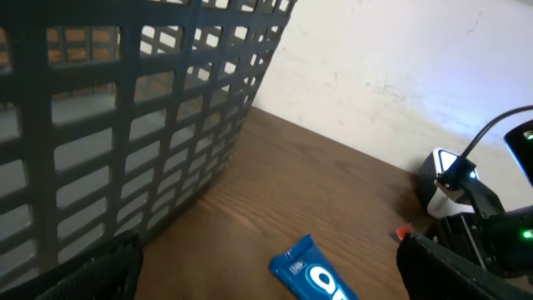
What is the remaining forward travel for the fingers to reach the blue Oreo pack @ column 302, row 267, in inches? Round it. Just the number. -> 5
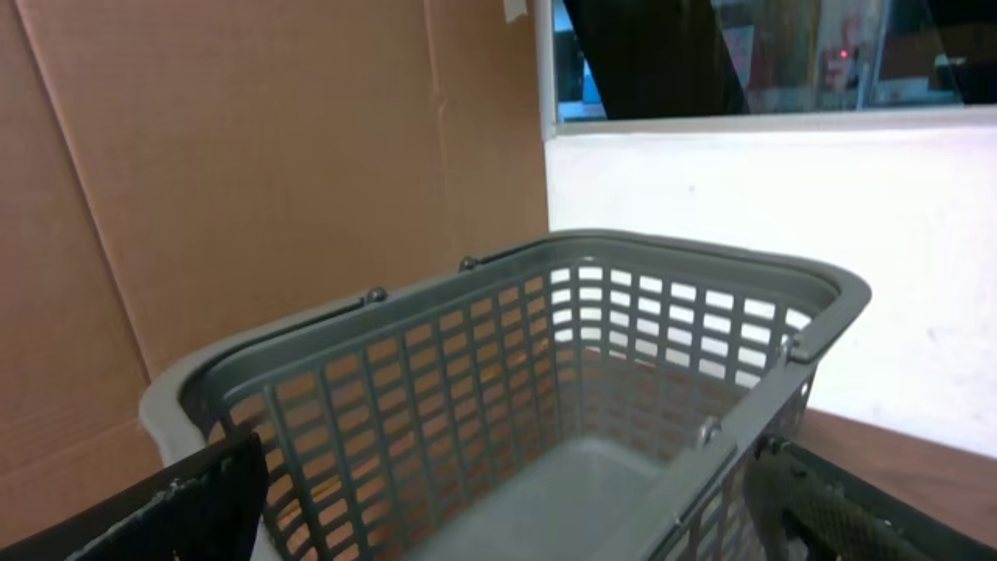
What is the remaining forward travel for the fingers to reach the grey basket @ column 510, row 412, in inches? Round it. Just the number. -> 14
